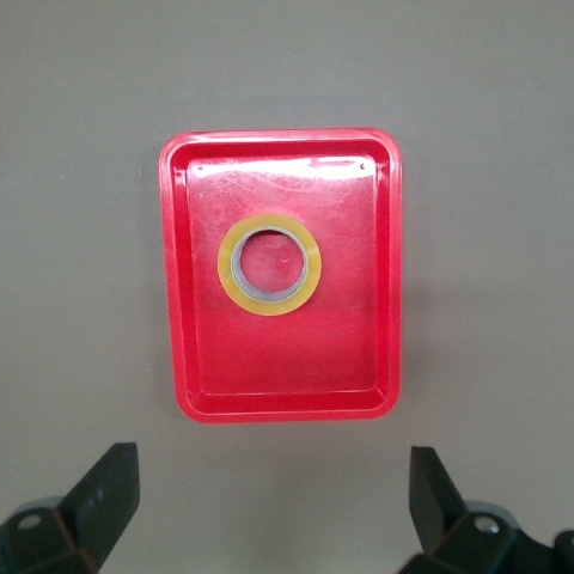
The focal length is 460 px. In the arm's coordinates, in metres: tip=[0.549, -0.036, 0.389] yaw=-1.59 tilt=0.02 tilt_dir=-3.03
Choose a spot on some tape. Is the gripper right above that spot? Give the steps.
Tape: pixel (272, 304)
Spot straight below the gripper: (295, 302)
Error right in the image ≈ -0.025 m
Error up in the image ≈ -0.001 m
Image right, in the arm's axes = (cos(yaw), sin(yaw)) = (cos(-1.59), sin(-1.59)) = (-0.019, -1.000)
Image up, in the arm's axes = (-sin(yaw), cos(yaw)) = (1.000, -0.019)
Move = error right * image right + error up * image up = -0.025 * (-0.019, -1.000) + (-0.001) * (1.000, -0.019) = (-0.001, 0.025) m
Goal = tip + move = (0.549, -0.036) + (-0.001, 0.025) = (0.548, -0.011) m
Length of the move = sqrt((-0.001)^2 + 0.025^2) = 0.025 m
Lined up (within 0.02 m)? 0.025 >= 0.02, so no
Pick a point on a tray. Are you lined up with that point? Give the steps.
Tray: pixel (281, 360)
Spot straight below the gripper: (295, 302)
Error right in the image ≈ -0.019 m
Error up in the image ≈ -0.080 m
Image right, in the arm's axes = (cos(yaw), sin(yaw)) = (cos(-1.59), sin(-1.59)) = (-0.019, -1.000)
Image up, in the arm's axes = (-sin(yaw), cos(yaw)) = (1.000, -0.019)
Move = error right * image right + error up * image up = -0.019 * (-0.019, -1.000) + (-0.080) * (1.000, -0.019) = (-0.080, 0.021) m
Goal = tip + move = (0.549, -0.036) + (-0.080, 0.021) = (0.469, -0.015) m
Length of the move = sqrt((-0.080)^2 + 0.021^2) = 0.083 m
Lined up (within 0.02 m)? 0.083 >= 0.02, so no
